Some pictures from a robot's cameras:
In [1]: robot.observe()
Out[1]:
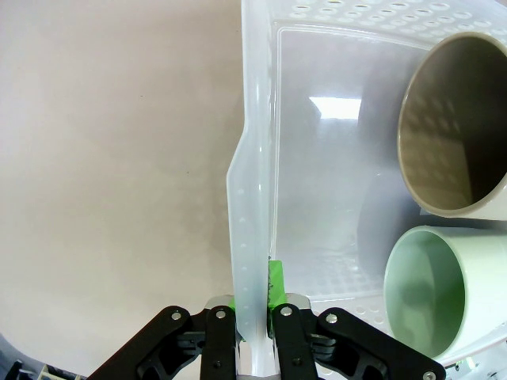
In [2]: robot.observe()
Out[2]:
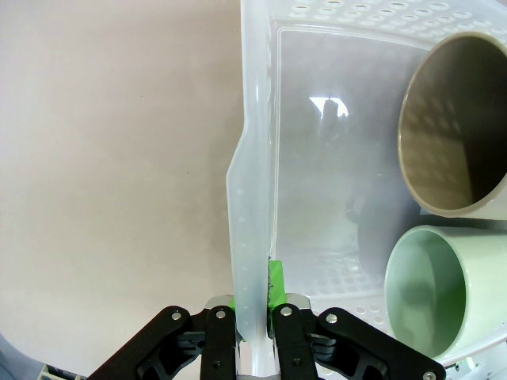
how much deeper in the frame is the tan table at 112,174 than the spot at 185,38 approximately 1.3in
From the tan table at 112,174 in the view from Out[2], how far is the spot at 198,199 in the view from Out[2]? approximately 2.6in
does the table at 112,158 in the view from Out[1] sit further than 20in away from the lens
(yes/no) no
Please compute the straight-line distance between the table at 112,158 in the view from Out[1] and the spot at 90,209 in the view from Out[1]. approximately 2.0in
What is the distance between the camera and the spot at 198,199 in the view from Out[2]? approximately 7.5in
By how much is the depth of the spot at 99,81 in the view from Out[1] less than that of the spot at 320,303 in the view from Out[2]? 2.5in
